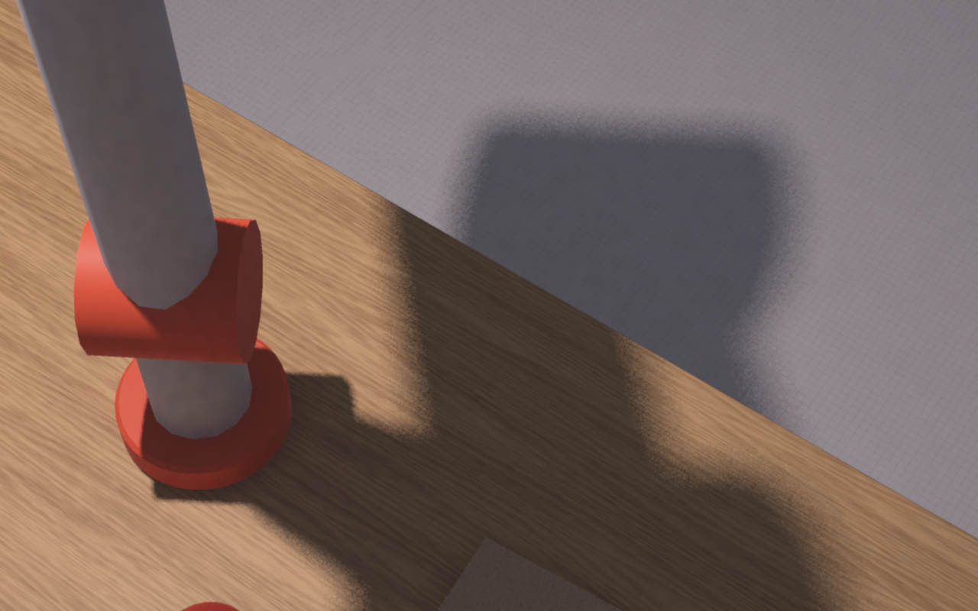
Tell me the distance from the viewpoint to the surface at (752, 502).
1.40 meters.
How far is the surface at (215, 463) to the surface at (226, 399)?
0.06 meters.
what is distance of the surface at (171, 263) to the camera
1.20 meters.
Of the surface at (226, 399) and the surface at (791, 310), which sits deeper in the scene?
The surface at (791, 310).
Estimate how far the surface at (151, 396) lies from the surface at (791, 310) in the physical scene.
1.13 meters.
